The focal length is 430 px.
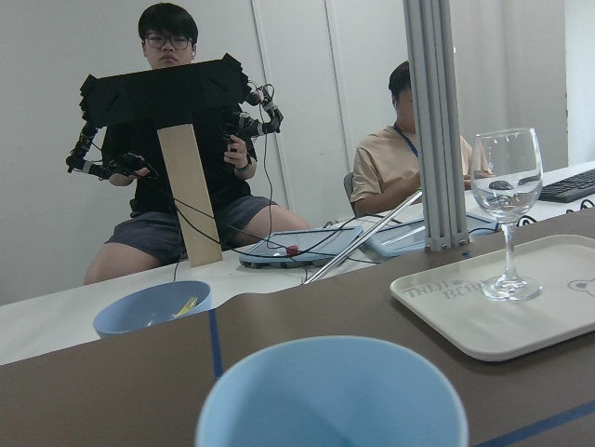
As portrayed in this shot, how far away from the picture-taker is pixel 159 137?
3.522 ft

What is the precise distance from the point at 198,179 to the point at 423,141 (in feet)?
2.09

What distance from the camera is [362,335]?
496 mm

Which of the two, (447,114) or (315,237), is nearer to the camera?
(447,114)

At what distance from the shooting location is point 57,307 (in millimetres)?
1101

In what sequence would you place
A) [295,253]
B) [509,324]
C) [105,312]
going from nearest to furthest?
[509,324] → [105,312] → [295,253]

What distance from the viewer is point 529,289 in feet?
1.69

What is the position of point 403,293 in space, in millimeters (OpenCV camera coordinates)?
(139, 90, 573)

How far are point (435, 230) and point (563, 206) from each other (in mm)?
417

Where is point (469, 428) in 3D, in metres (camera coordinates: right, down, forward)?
(0.135, 0.159, 0.339)

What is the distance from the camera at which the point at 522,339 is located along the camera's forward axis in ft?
1.40

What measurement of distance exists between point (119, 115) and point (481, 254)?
908 millimetres

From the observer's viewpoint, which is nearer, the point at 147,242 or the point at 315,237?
the point at 315,237

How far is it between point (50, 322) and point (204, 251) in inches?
15.32

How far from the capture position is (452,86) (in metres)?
0.63

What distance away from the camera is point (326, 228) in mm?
1155

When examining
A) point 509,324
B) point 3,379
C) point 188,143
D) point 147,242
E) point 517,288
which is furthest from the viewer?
point 147,242

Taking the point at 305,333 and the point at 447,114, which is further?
the point at 447,114

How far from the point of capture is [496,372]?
0.39 metres

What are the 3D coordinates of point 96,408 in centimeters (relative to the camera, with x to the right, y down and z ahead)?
(-21.5, 19.4, 46.1)

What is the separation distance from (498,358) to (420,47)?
1.419 ft

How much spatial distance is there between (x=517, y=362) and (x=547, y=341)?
44mm

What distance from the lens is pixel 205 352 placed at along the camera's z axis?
0.53 m
